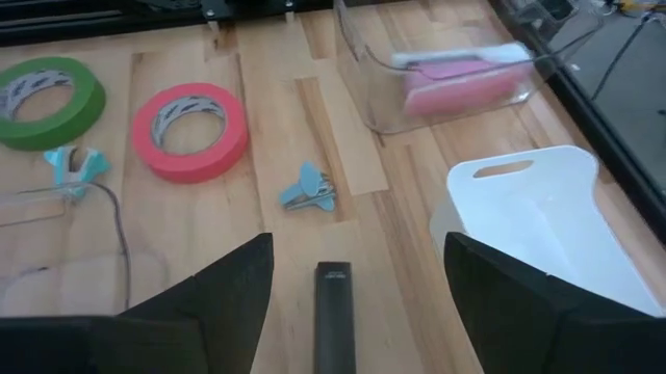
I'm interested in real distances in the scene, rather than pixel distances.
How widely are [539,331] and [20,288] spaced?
397 mm

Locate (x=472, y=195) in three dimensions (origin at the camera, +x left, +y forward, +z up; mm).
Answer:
(-141, 332, -6)

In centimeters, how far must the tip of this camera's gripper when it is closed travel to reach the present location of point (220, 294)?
5.4

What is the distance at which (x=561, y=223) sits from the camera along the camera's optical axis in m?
0.329

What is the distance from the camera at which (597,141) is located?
1.267 feet

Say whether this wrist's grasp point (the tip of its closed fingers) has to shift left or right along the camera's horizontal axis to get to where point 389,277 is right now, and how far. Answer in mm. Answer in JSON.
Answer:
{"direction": "right", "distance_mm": 45}

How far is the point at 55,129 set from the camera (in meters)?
0.354

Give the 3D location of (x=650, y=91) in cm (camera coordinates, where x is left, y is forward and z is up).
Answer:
(-160.7, 167.6, 48.8)

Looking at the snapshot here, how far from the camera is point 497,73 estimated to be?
1.279ft

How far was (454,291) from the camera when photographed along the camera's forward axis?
9.9cm

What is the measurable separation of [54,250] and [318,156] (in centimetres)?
27.2

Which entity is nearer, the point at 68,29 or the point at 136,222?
the point at 136,222

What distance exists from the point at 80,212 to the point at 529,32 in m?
0.583

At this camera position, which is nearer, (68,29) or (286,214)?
(286,214)

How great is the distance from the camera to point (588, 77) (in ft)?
5.571

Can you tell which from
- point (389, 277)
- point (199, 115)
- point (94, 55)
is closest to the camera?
point (389, 277)

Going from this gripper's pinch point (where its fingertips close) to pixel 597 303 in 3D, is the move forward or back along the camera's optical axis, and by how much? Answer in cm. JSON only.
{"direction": "back", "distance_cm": 4.7}

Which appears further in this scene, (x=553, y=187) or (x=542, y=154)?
(x=553, y=187)

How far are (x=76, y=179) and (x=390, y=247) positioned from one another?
32.1 cm

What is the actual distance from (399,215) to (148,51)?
1.275 ft

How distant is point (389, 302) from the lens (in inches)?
11.96

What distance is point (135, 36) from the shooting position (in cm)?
45.8

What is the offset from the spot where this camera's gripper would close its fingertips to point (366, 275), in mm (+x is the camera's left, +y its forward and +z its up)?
(-24, 205, -62)

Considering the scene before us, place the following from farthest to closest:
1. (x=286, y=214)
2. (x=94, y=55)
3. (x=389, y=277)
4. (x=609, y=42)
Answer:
(x=609, y=42) → (x=94, y=55) → (x=286, y=214) → (x=389, y=277)

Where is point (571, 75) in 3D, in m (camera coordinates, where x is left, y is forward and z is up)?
(-0.306, 0.423, 0.145)

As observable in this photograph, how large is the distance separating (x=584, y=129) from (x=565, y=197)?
5.45 inches

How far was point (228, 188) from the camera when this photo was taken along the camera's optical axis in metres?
0.353
